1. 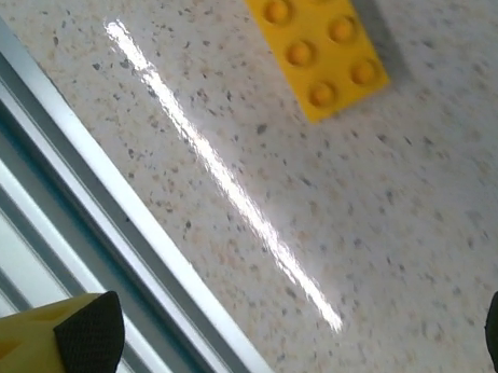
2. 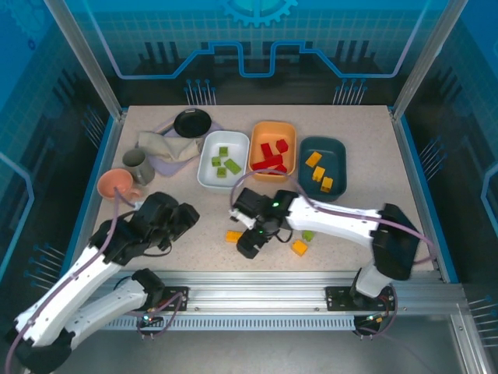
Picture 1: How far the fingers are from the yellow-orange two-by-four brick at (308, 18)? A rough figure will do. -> Around 10 centimetres
